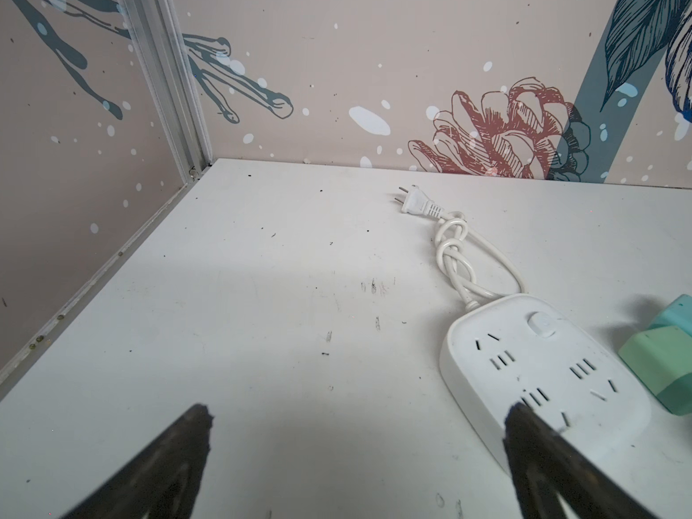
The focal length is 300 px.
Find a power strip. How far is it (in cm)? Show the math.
Location: (516, 353)
Edges: (474, 429), (597, 342)
Apparent span = √((597 − 474)² + (429 − 342)²) = 151 px
Real span ≈ 10.0 cm
Distance from the camera = focal length × real span / apparent span = 300 × 10.0 / 151 = 19.9 cm
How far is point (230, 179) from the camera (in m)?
0.400
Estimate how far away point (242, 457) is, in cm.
17.1
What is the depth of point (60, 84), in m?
0.286
